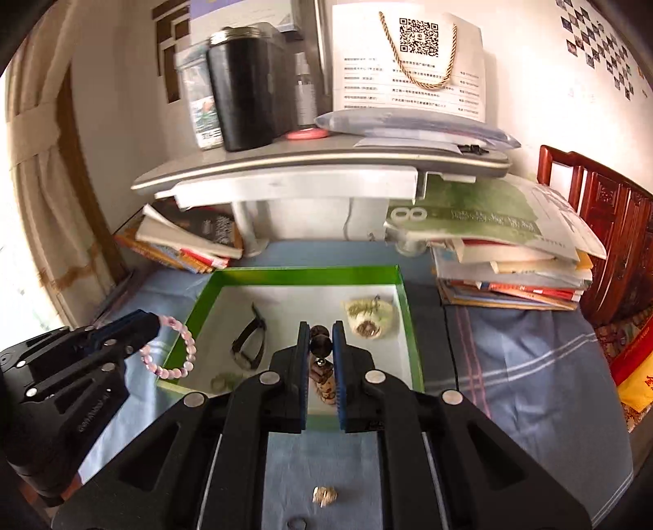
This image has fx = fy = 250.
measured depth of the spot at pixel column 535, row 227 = 22.0 centimetres
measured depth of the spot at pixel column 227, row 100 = 22.6 centimetres
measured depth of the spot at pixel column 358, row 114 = 22.4 centimetres
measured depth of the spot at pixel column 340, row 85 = 29.0 centimetres
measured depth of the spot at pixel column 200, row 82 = 26.0 centimetres
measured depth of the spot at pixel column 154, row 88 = 37.4 centimetres
